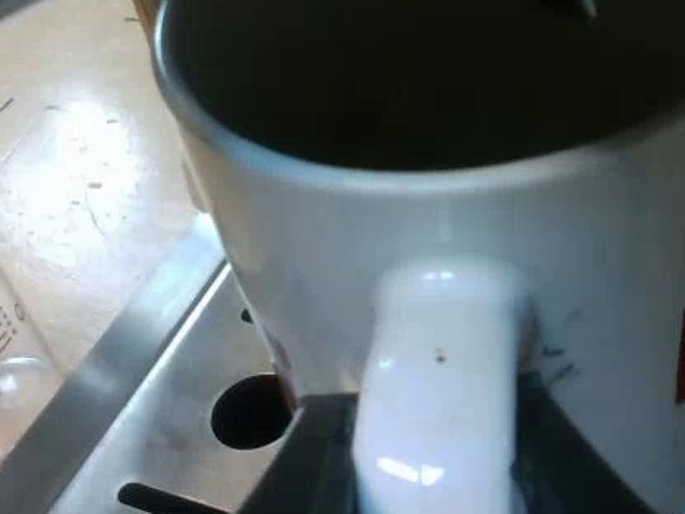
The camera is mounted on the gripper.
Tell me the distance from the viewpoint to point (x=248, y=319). 23.0 centimeters from the camera.
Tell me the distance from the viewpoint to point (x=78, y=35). 44.4 centimeters from the camera.
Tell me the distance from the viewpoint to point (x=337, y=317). 12.6 centimeters from the camera.
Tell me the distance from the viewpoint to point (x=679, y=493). 16.5 centimeters from the camera.
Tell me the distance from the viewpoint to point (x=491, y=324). 10.7 centimeters from the camera.
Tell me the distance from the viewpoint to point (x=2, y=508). 21.0 centimeters from the camera.
